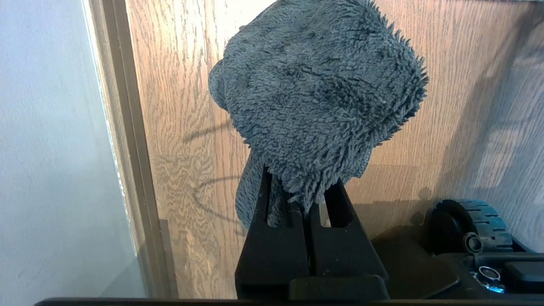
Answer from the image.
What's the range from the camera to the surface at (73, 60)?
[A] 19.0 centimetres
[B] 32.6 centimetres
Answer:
[B]
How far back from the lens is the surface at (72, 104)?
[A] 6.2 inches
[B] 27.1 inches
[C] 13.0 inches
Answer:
[C]
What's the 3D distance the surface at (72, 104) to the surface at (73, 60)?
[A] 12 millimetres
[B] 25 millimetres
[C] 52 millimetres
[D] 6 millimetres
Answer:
[C]
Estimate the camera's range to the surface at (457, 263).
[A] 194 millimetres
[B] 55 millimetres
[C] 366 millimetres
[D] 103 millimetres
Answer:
[C]
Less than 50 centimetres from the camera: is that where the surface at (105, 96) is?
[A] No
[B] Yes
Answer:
[B]
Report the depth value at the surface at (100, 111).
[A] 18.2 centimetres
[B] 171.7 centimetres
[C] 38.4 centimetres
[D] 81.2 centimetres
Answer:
[C]
